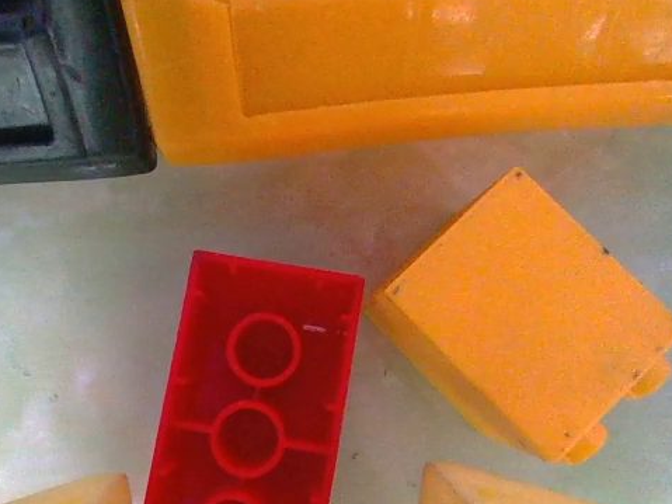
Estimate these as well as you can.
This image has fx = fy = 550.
<question>Compared with the red lego at [243, 465], which side is the yellow-orange lego at [521, 317] on in the image, left or right?</question>
<answer>right</answer>
<question>To be placed on the red lego at [243, 465], does the yellow-orange lego at [521, 317] have to go down or up in the frame?</question>
<answer>down</answer>
